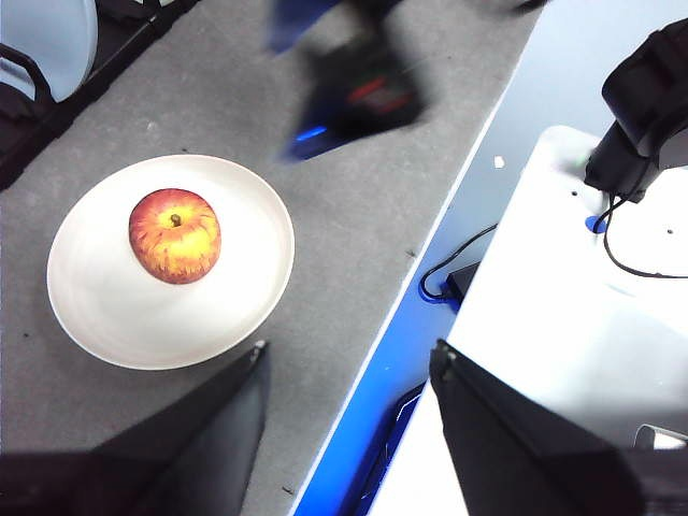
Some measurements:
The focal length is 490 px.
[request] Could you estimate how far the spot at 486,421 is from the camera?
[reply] 9.7 cm or so.
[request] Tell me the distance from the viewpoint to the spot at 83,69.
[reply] Its depth is about 45.1 cm.
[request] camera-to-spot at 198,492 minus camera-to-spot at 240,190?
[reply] Something like -36.0 cm.
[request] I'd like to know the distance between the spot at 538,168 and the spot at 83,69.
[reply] roughly 44.0 cm
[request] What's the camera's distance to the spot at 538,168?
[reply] 48.4 cm from the camera.
